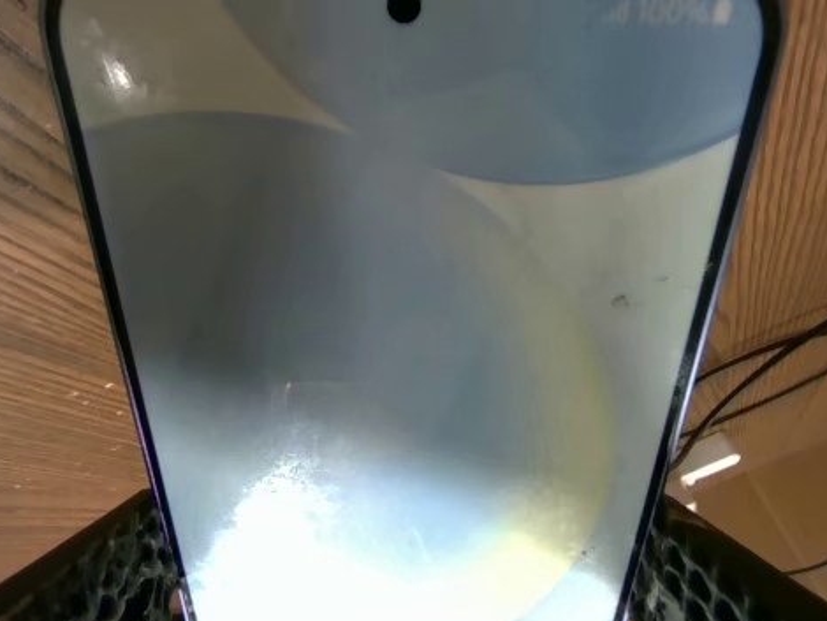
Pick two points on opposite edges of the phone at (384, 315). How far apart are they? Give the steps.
Physical span ≈ 7.4 cm
Endpoints: (111, 315), (709, 315)
Span in the image = 709 - 111 = 598 px
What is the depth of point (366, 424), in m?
0.077
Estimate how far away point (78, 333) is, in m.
0.156
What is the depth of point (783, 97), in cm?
16.2
